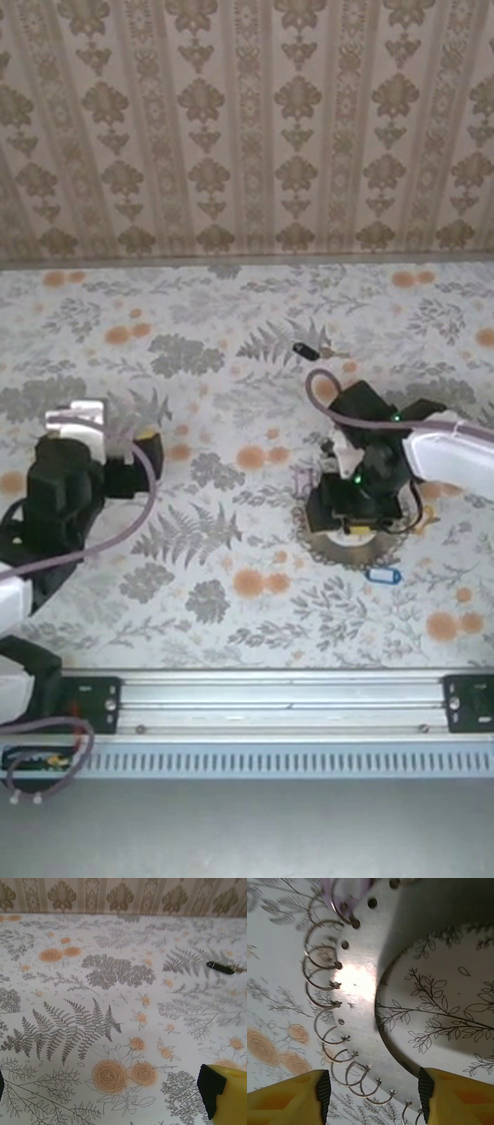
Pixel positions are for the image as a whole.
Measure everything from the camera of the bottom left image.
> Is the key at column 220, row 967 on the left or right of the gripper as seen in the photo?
Right.
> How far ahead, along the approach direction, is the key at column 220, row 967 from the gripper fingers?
295 millimetres.
